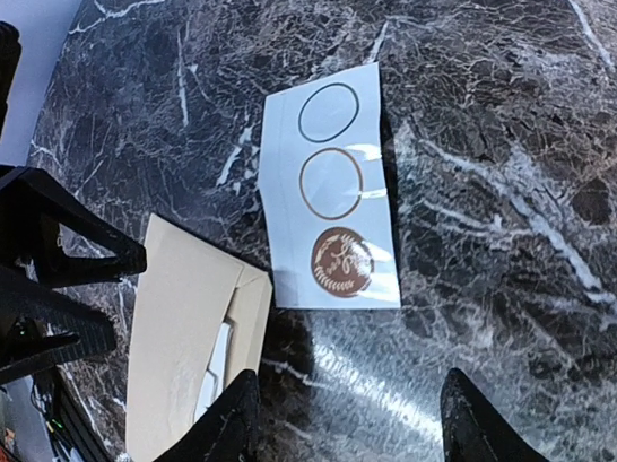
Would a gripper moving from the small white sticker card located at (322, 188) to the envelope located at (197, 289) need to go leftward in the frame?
yes
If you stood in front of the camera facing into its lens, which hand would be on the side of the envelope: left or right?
right
